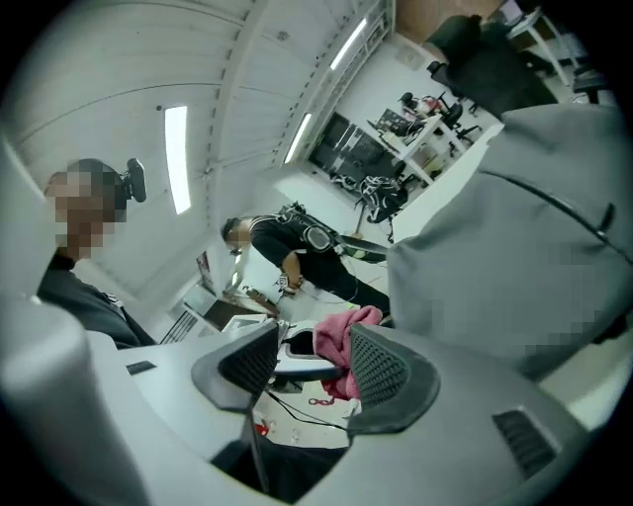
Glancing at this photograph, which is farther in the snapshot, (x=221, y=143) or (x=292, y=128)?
(x=292, y=128)

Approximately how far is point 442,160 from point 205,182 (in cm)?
378.4

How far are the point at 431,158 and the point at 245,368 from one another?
2933mm

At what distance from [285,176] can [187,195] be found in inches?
110.03

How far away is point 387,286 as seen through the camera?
63.01 inches

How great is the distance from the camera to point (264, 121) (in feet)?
7.207

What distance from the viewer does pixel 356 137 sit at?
13.048 feet

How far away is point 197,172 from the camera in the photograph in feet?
5.729

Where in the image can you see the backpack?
(514, 257)

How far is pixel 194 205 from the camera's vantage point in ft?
7.017

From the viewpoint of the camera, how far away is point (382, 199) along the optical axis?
164.9 cm

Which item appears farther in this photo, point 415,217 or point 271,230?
point 271,230

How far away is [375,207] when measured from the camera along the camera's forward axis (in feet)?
5.587

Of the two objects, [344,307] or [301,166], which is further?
[301,166]

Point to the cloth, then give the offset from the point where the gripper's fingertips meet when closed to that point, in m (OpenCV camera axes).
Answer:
(341, 335), offset (0.039, 0.043, 0.049)

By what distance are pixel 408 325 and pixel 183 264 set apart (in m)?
3.501

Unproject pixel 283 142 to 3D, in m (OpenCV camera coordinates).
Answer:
(-0.753, -2.684, 3.203)

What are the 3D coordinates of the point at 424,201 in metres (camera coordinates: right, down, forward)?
(0.436, -0.196, 0.494)

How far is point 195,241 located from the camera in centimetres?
269.1
